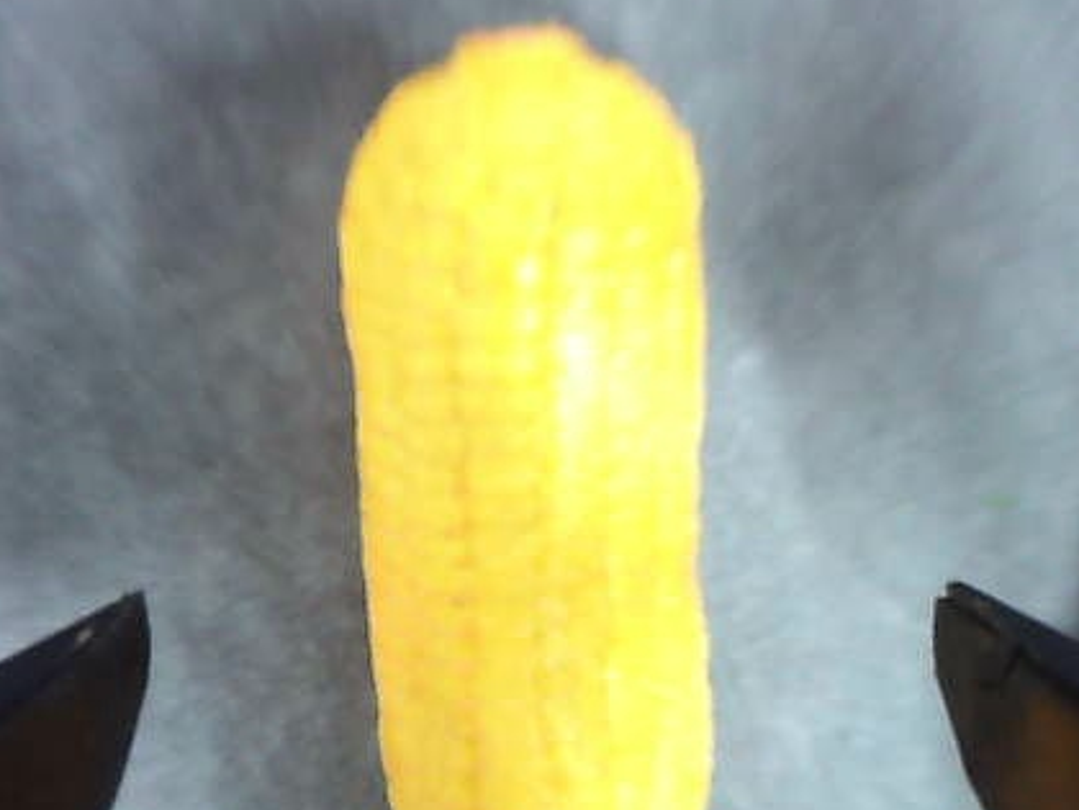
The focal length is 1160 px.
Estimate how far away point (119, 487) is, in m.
0.174
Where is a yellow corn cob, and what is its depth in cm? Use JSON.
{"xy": [517, 230], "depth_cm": 12.7}
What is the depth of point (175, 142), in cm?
17.2
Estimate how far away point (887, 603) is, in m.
0.182
